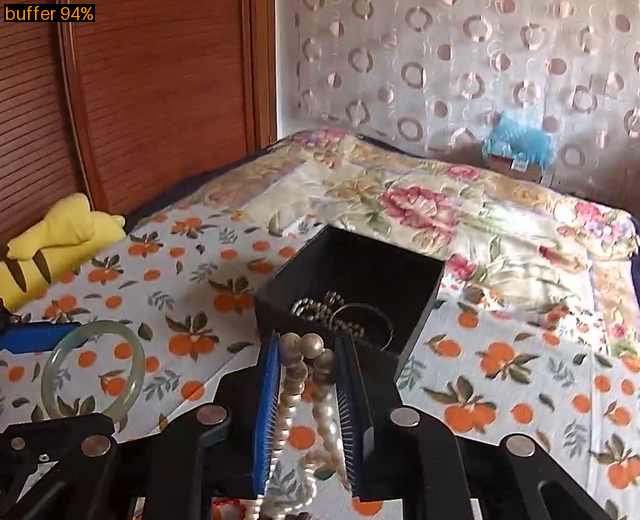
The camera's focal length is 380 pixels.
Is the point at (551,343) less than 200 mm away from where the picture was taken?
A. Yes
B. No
B. No
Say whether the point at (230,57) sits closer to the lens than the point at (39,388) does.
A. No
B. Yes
A. No
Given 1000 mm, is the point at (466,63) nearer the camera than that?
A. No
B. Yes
A. No
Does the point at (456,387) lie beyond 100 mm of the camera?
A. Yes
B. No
A. Yes
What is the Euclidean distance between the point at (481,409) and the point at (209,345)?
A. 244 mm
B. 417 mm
A. 244 mm
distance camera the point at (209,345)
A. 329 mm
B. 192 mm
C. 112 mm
A. 329 mm
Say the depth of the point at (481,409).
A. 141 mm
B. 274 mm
B. 274 mm
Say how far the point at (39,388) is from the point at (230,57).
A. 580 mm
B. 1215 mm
B. 1215 mm
